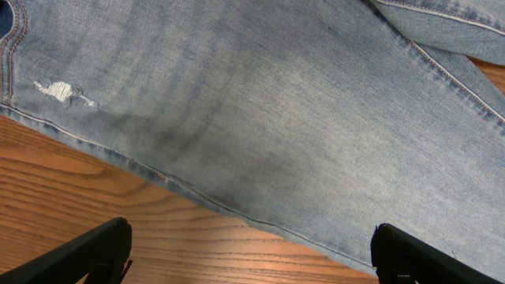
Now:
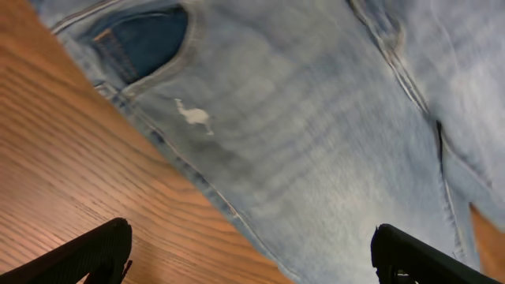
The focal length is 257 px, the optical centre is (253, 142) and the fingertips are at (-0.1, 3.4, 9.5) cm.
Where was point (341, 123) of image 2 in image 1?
[223, 33]
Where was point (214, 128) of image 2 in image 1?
[88, 97]
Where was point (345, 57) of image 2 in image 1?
out of view
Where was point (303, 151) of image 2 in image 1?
[198, 82]
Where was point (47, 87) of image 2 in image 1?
out of view
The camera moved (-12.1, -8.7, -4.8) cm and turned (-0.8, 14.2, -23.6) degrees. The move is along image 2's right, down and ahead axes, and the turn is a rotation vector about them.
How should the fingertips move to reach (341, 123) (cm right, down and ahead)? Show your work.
In image 1: (223, 33)
Lens distortion: small
With the camera's turn undone = (223, 33) rotated by (0.8, -14.2, 23.6) degrees = (207, 8)
Parallax in x = 207 - 341 = -134 px
Pixels from centre = 207 - 253 = -46 px
Depth = (focal length · move right - pixels from centre · move ahead) / parallax = (257 · (-12.1) - (-46) · (-4.8)) / (-134) = (-3109.7 - 220.8) / (-134) = -3330.5 / (-134) = 24.9 cm
Right of the camera = (x - centre x) · depth / focal length = (341 - 253) · 24.9 / 257 = 8.5 cm
Down from the camera = (y - centre y) · depth / focal length = (123 - 142) · 24.9 / 257 = -1.8 cm
Offset = (right, down, depth) - fingertips = (8.5, -1.8, 24.9) - (-0.1, 3.4, 9.5) = (8.6, -5.2, 15.4) cm
If I closed now, would that point be between the fingertips? no
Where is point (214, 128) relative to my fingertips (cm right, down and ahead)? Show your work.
In image 1: (88, 97)
Lens distortion: small
With the camera's turn undone = (88, 97) rotated by (0.8, -14.2, 23.6) degrees = (23, -7)
Parallax in x = 23 - 214 = -191 px
Pixels from centre = 23 - 253 = -230 px
Depth = (focal length · move right - pixels from centre · move ahead) / parallax = (257 · (-12.1) - (-230) · (-4.8)) / (-191) = (-3109.7 - 1104) / (-191) = -4213.7 / (-191) = 22.1 cm
Right of the camera = (x - centre x) · depth / focal length = (214 - 253) · 22.1 / 257 = -3.4 cm
Down from the camera = (y - centre y) · depth / focal length = (128 - 142) · 22.1 / 257 = -1.2 cm
Offset = (right, down, depth) - fingertips = (-3.4, -1.2, 22.1) - (-0.1, 3.4, 9.5) = (-3.3, -4.6, 12.6) cm
If I closed now, would that point be between the fingertips? no
